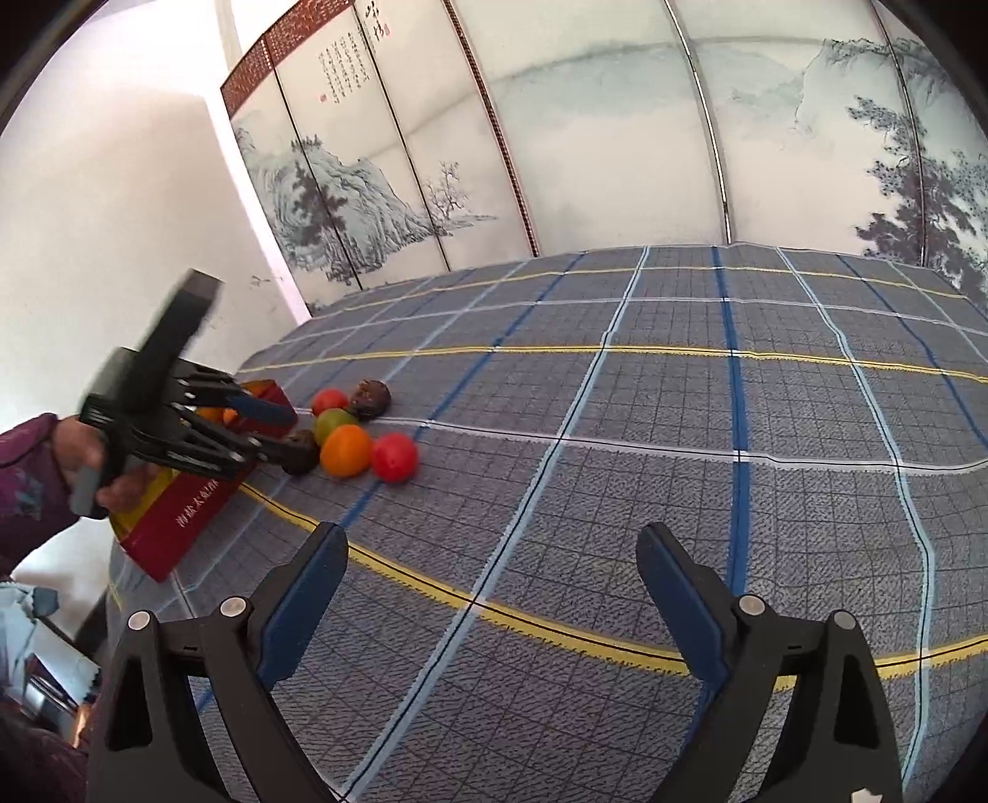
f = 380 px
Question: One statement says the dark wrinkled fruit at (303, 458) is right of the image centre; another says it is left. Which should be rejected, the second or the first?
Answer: the first

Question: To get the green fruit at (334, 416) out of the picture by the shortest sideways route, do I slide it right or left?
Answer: left

